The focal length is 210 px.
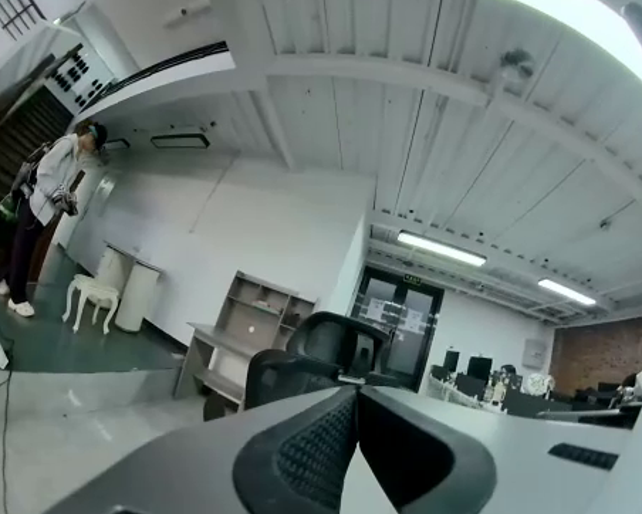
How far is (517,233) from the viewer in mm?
1980

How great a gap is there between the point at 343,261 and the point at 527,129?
1908mm

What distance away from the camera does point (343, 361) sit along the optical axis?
22.29 inches

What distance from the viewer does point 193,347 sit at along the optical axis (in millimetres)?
1604

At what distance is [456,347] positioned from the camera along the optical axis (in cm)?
342.7

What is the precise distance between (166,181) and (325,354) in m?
3.560

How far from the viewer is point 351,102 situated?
1.641 m

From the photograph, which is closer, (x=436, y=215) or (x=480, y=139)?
(x=480, y=139)

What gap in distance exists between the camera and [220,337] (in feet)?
5.418

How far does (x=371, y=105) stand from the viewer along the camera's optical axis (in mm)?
1592

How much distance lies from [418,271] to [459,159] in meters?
2.593

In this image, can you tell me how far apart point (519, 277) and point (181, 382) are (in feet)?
15.343

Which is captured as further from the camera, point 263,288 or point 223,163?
point 223,163

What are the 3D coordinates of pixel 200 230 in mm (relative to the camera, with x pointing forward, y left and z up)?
(2409, 1398, 325)

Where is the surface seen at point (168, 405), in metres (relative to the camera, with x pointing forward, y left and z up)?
(1.318, 1.271, -1.124)

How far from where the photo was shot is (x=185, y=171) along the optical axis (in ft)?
9.430

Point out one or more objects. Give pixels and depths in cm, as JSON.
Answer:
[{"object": "chair", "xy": [314, 350], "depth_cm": 56.6}]

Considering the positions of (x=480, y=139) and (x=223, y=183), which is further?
(x=223, y=183)
